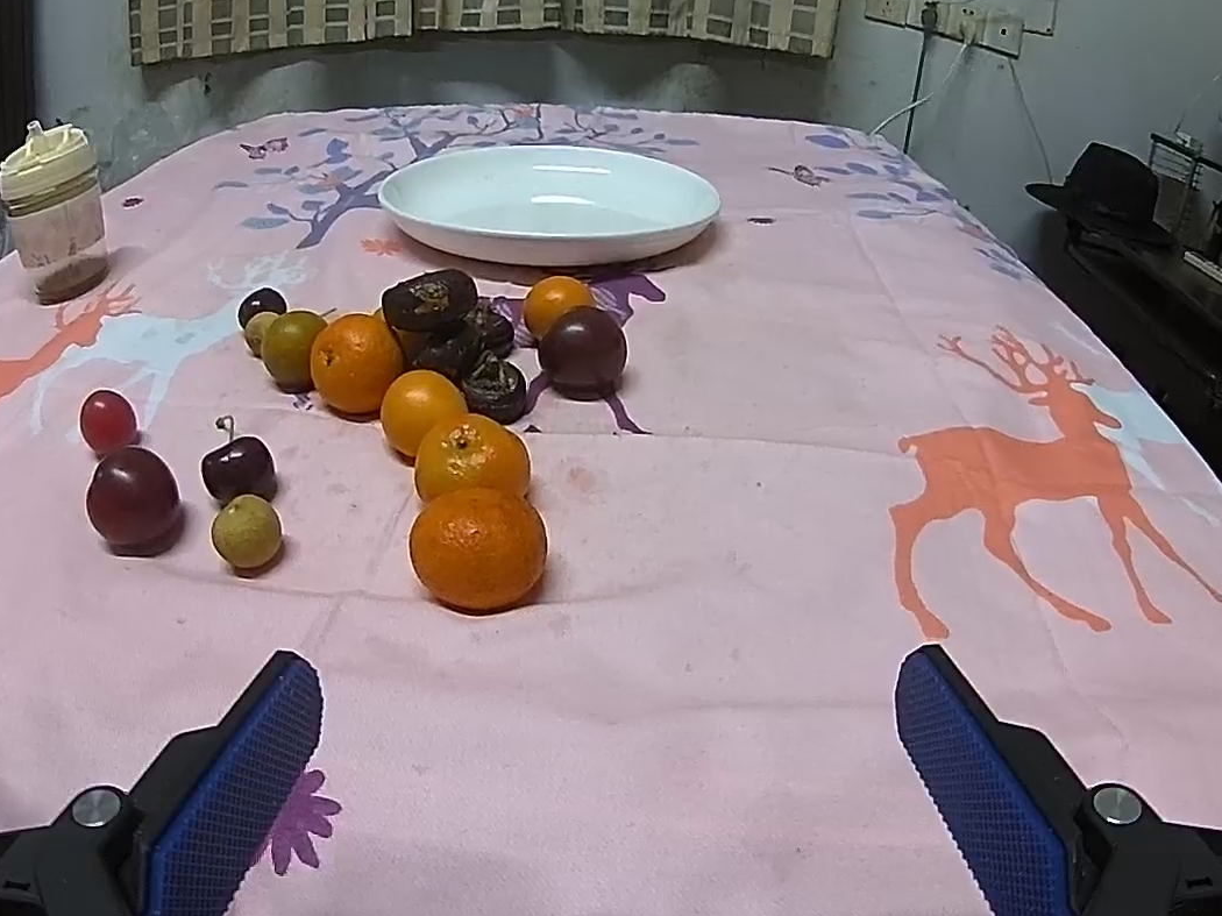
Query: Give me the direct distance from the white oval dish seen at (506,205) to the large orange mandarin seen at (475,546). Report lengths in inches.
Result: 16.4 in
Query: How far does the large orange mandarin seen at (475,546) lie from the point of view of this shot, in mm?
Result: 213 mm
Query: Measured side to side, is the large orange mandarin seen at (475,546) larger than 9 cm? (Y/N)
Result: N
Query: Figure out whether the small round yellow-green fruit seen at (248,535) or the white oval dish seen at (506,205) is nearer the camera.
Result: the small round yellow-green fruit
